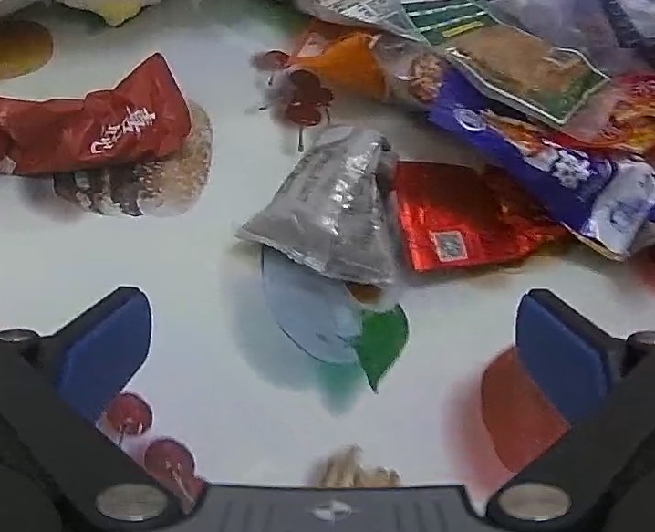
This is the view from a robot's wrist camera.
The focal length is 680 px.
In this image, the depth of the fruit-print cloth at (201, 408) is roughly 264 mm.
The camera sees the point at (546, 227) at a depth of 337 mm.
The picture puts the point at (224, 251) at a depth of 318 mm.
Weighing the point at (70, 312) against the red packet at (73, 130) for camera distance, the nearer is the point at (70, 312).
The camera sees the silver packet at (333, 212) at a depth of 304 mm.
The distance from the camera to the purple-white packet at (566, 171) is 319 mm.
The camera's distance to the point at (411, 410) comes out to 278 mm.
